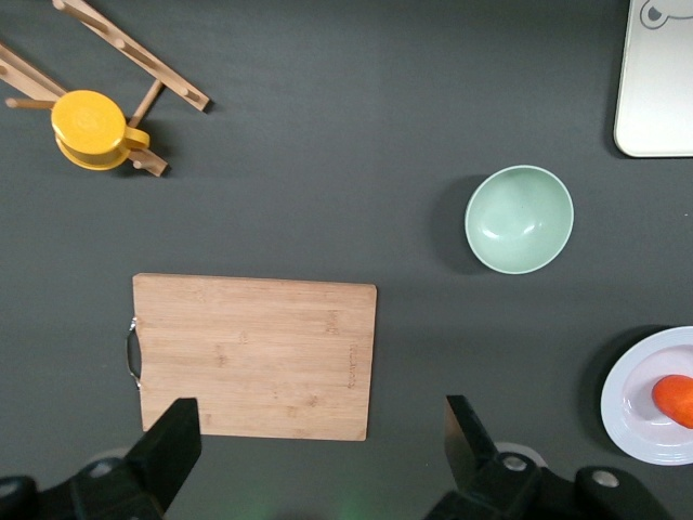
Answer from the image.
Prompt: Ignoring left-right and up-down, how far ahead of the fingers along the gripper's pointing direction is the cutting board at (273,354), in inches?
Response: About 16.6 in.

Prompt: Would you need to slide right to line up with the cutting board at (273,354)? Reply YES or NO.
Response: NO.

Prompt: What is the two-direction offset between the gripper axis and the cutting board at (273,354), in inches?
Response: 3.9 in to the left, 4.0 in down.

